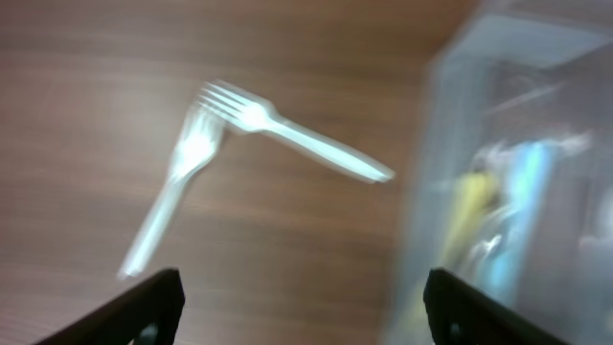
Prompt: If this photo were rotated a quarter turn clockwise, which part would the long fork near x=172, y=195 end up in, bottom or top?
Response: Top

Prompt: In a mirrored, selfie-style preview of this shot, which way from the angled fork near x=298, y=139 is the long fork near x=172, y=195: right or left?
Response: Right

